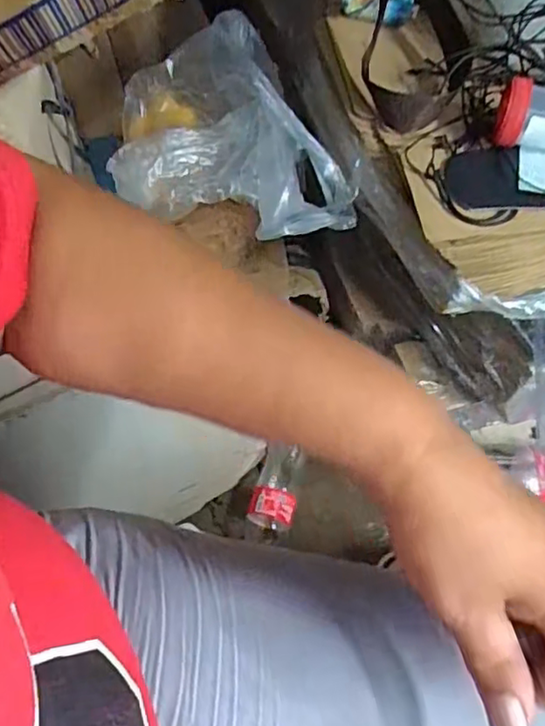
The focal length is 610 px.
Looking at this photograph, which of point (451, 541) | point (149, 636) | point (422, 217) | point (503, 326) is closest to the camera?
point (451, 541)

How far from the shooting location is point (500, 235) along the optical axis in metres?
0.402

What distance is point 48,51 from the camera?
1.334 ft

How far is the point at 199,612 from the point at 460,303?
257 mm

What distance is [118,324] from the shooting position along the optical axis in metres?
0.245

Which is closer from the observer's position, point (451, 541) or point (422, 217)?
point (451, 541)

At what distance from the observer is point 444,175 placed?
41.5cm

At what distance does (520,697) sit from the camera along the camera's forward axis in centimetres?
24.4

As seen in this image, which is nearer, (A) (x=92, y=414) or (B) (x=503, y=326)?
(B) (x=503, y=326)

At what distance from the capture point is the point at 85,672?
216 millimetres

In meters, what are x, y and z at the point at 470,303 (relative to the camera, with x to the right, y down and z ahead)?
(0.134, -0.041, 0.417)

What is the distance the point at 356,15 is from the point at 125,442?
1.615ft

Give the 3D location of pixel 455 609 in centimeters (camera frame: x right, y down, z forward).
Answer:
(6.9, 9.3, 23.7)

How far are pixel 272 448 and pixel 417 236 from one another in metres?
0.413

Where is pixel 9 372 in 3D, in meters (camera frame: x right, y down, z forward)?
(-0.237, 0.008, 0.544)

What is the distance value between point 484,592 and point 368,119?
1.093ft

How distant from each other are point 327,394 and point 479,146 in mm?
282

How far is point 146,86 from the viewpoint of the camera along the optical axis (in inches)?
19.94

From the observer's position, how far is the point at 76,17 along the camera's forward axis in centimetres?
39.1

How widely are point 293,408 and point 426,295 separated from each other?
222mm

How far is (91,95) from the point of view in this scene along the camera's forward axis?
661 millimetres

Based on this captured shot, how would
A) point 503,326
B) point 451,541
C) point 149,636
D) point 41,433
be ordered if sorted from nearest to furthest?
point 451,541
point 149,636
point 503,326
point 41,433
